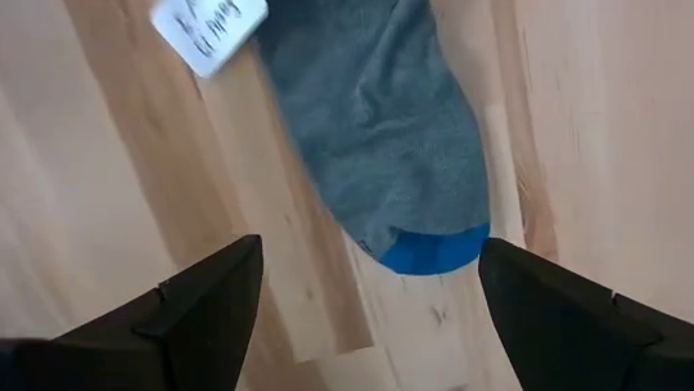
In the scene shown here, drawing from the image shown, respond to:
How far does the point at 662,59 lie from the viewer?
192 mm

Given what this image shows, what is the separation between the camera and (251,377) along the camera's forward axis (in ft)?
0.785

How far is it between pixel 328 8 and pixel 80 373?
0.162 meters

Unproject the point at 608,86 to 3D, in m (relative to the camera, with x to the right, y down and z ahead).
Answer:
(0.122, -0.051, 0.195)

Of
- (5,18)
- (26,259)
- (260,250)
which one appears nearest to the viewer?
(260,250)

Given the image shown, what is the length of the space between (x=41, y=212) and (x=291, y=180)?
130 mm

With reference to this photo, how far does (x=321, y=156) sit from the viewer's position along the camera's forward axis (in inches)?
7.54

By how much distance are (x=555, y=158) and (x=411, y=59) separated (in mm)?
88

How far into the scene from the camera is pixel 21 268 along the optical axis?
0.708 feet

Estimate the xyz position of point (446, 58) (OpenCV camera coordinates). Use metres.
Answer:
(0.045, -0.063, 0.190)

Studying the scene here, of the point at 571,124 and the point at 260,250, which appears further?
the point at 571,124

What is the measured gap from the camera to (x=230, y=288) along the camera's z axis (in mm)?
81

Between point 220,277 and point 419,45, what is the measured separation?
140mm

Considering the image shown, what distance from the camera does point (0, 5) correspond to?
179 millimetres

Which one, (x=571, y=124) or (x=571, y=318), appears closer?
(x=571, y=318)

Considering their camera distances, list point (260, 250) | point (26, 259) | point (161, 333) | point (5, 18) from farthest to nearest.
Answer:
point (26, 259), point (5, 18), point (260, 250), point (161, 333)

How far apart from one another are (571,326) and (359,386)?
0.193 meters

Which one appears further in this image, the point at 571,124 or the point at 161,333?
the point at 571,124

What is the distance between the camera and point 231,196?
0.207 meters

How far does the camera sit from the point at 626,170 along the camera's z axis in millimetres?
207

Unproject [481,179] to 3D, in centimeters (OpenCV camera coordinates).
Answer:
(6.5, -0.8, 20.3)

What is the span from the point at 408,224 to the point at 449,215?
0.067ft

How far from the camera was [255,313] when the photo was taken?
0.326 ft
